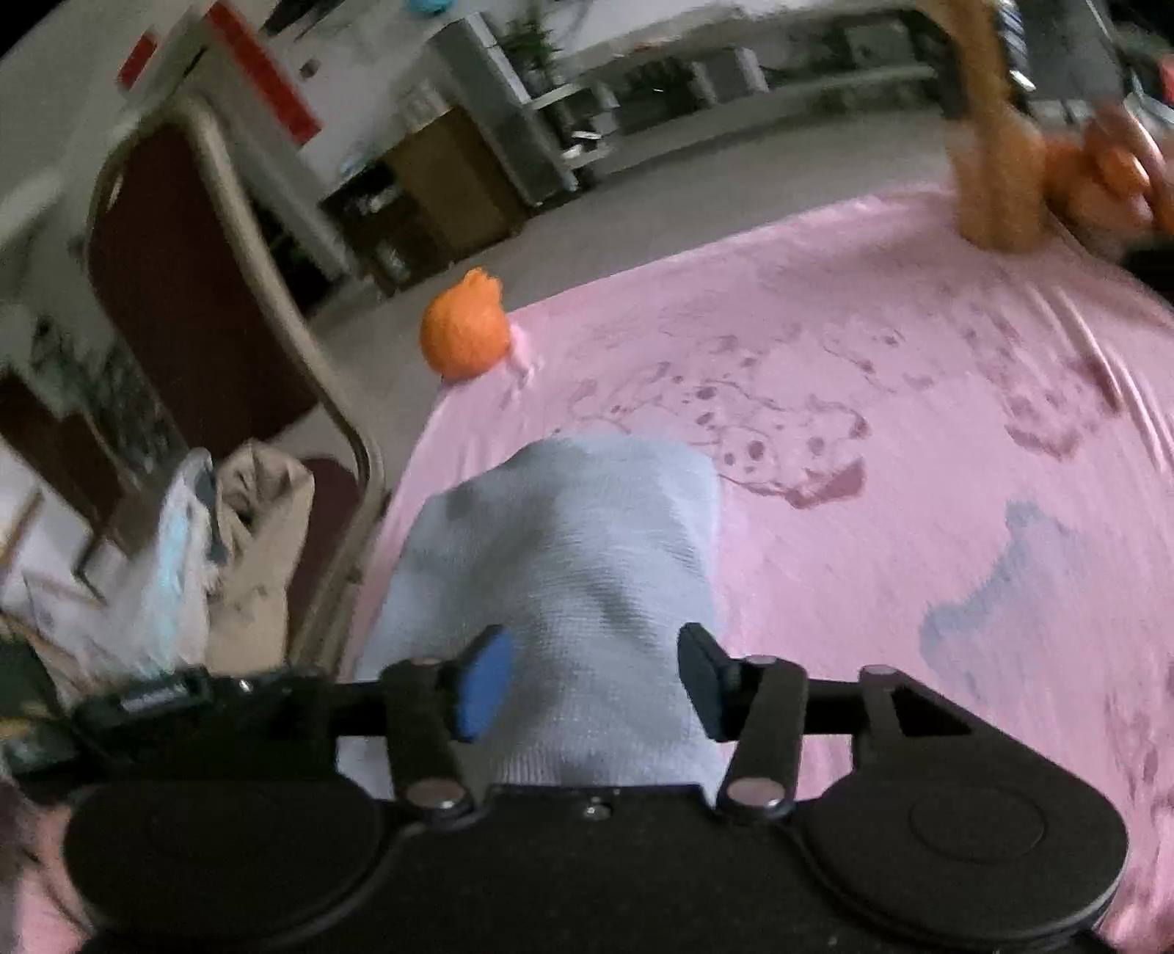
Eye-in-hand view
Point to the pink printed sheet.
[918, 412]
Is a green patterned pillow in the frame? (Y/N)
N.
